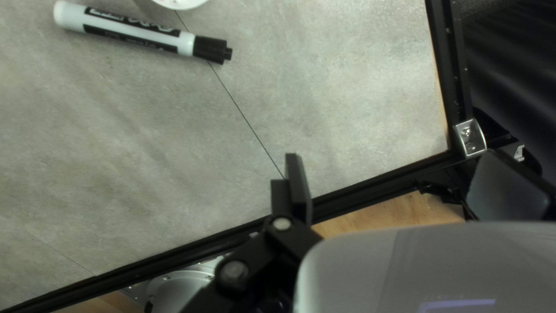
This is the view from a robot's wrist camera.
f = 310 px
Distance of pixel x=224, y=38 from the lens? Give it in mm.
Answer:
230 millimeters
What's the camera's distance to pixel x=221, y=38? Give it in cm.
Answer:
23.0 centimeters
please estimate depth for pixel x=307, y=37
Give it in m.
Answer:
0.232 meters
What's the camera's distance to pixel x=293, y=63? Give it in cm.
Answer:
24.4 centimeters
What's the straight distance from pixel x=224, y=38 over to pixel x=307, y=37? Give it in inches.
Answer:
2.4 inches
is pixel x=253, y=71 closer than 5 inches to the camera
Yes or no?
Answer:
no
